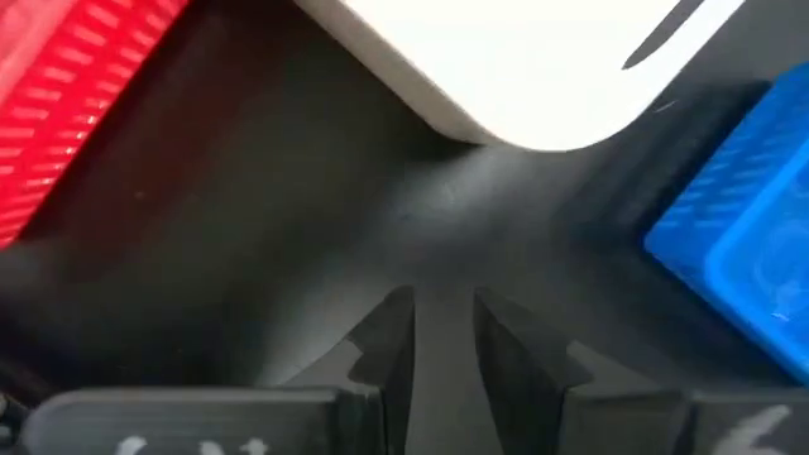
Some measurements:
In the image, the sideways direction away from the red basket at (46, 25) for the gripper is right.
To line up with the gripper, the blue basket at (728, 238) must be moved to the left in this image.
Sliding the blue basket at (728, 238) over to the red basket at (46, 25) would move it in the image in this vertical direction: up.
